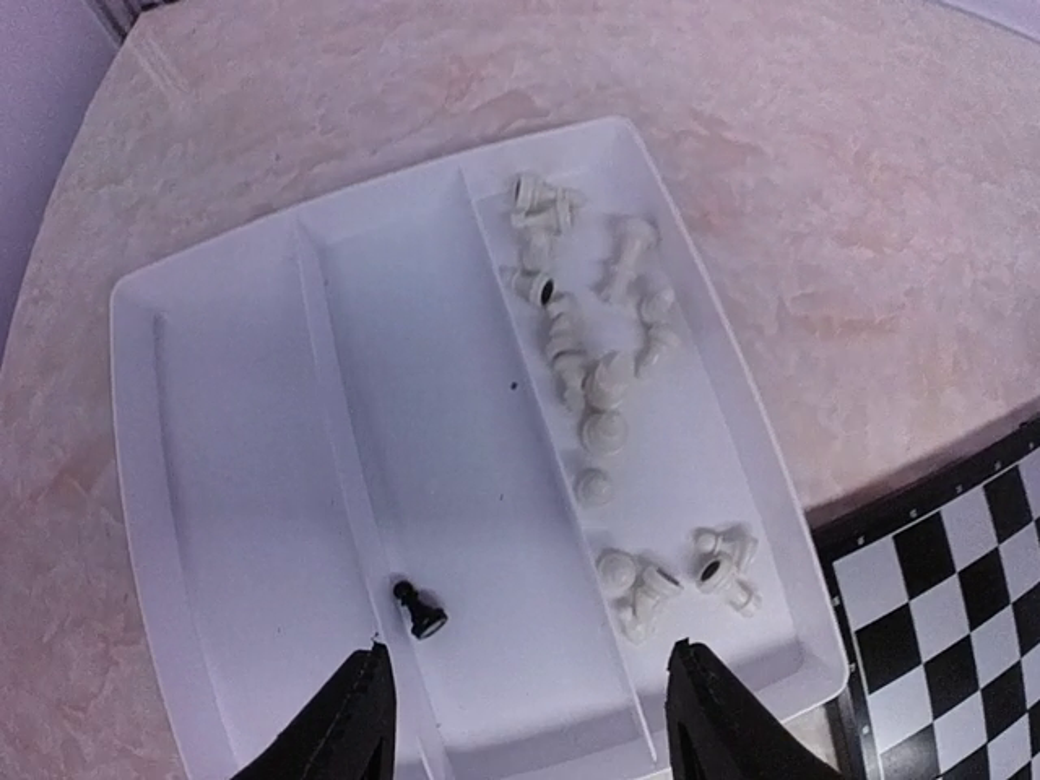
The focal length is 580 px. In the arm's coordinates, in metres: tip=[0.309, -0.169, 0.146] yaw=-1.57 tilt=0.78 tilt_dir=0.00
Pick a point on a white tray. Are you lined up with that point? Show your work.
White tray: at (330, 437)
Spot straight below the gripper: (526, 621)
Error right in the image ≈ -0.082 m
Error up in the image ≈ 0.075 m
Image right, in the arm's axes = (cos(yaw), sin(yaw)) = (cos(-1.57), sin(-1.57)) = (0.001, -1.000)
Image up, in the arm's axes = (-sin(yaw), cos(yaw)) = (1.000, 0.001)
Move = error right × image right + error up × image up = -0.082 × (0.001, -1.000) + 0.075 × (1.000, 0.001) = (0.075, 0.082) m
New position = tip + move = (0.309, -0.169) + (0.075, 0.082) = (0.384, -0.087) m
Length of the move = √(0.075² + 0.082²) = 0.111 m
Lined up (within 0.02 m)? 0.111 ≥ 0.02, so no
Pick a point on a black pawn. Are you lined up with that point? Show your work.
Black pawn: at (428, 618)
Spot straight below the gripper: (526, 621)
Error right in the image ≈ -0.040 m
Error up in the image ≈ 0.001 m
Image right, in the arm's axes = (cos(yaw), sin(yaw)) = (cos(-1.57), sin(-1.57)) = (0.001, -1.000)
Image up, in the arm's axes = (-sin(yaw), cos(yaw)) = (1.000, 0.001)
Move = error right × image right + error up × image up = -0.040 × (0.001, -1.000) + 0.001 × (1.000, 0.001) = (0.001, 0.040) m
New position = tip + move = (0.309, -0.169) + (0.001, 0.040) = (0.310, -0.129) m
Length of the move = √(0.001² + 0.040²) = 0.040 m
Lined up (within 0.02 m)? 0.040 ≥ 0.02, so no
